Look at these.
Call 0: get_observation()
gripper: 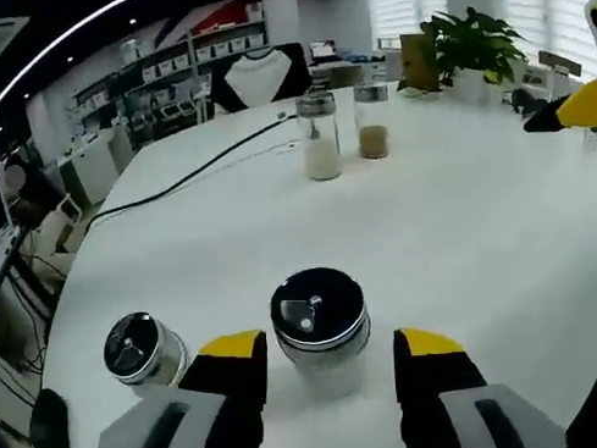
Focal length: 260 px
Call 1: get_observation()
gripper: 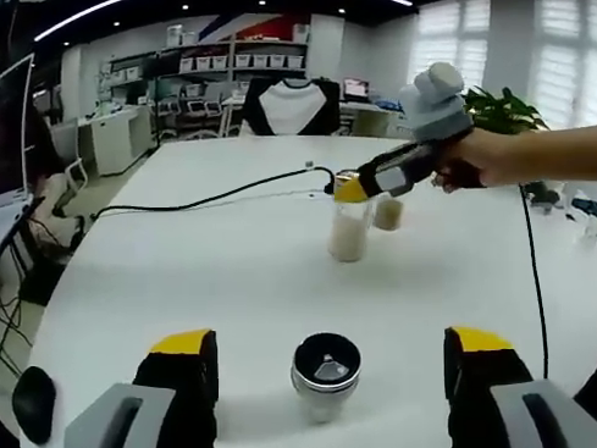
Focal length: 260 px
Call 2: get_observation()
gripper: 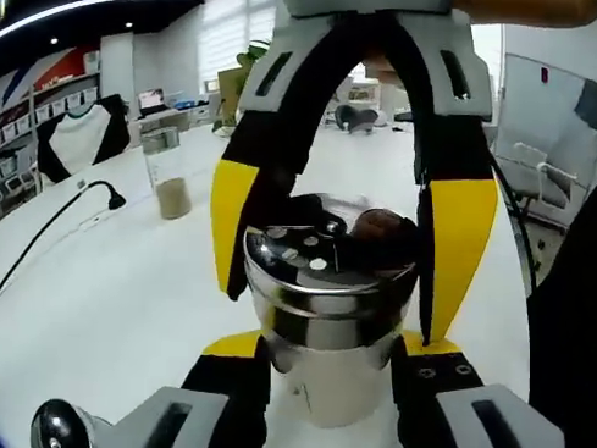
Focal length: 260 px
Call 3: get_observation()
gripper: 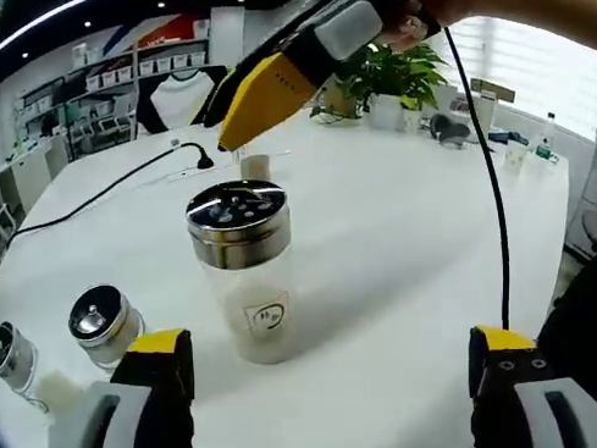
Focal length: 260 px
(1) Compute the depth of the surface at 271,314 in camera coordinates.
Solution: ~5.7in
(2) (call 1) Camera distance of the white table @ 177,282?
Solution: ~12.3in
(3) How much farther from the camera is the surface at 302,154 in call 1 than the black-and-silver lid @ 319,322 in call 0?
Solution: 28.2in
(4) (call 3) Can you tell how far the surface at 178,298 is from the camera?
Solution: ~8.8in
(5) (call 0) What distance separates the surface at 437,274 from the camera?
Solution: ~8.1in
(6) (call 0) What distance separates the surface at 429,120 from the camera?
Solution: ~21.6in
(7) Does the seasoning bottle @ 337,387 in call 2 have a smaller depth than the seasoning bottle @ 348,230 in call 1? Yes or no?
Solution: yes
